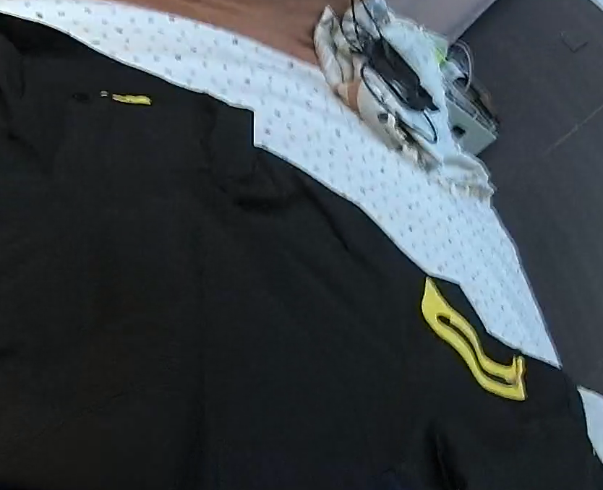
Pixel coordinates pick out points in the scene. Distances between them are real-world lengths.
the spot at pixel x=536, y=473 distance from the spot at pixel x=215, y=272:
335 mm.
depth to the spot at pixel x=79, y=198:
230 mm.
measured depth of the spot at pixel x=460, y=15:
1421 mm.
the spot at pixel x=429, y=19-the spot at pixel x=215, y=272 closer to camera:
The spot at pixel x=215, y=272.
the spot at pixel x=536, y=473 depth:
326 mm.
